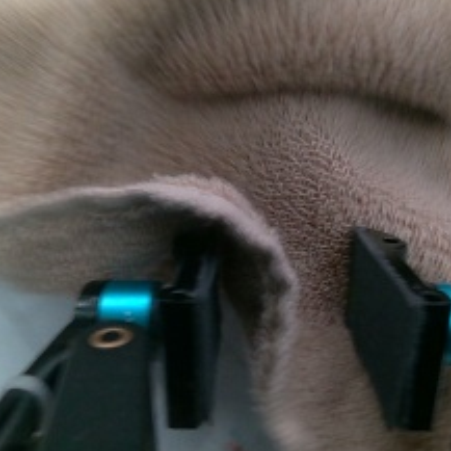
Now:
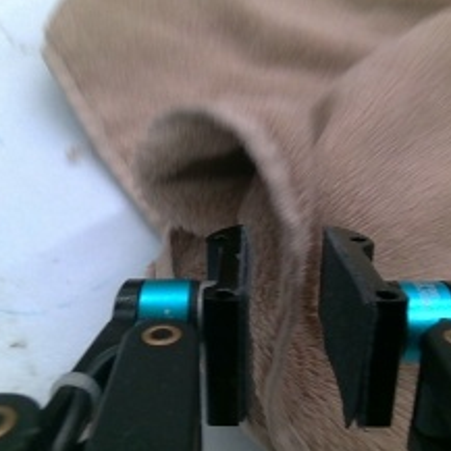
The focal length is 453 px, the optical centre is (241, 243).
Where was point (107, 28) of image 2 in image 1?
out of view
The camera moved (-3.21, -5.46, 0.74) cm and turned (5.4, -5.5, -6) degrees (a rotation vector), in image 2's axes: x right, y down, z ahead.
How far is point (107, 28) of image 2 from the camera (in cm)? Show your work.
Same point in image 1: out of view, so can't triangulate
Depth by eye ≈ 20.2 cm
